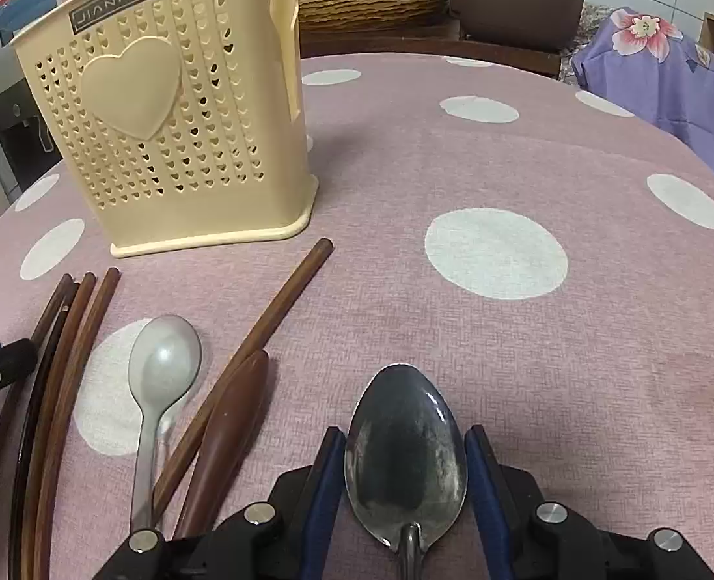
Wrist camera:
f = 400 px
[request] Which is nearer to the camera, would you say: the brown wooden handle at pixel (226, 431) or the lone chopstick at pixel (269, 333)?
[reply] The brown wooden handle.
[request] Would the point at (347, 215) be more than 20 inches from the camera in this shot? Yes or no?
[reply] No.
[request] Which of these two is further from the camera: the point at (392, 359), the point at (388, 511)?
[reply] The point at (392, 359).
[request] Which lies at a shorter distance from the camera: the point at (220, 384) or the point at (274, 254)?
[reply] The point at (220, 384).
